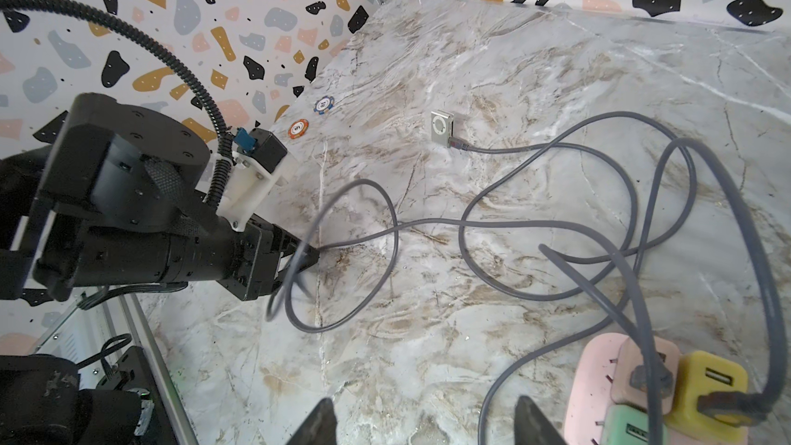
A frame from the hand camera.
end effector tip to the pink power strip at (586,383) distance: 186mm.
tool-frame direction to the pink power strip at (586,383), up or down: Down.
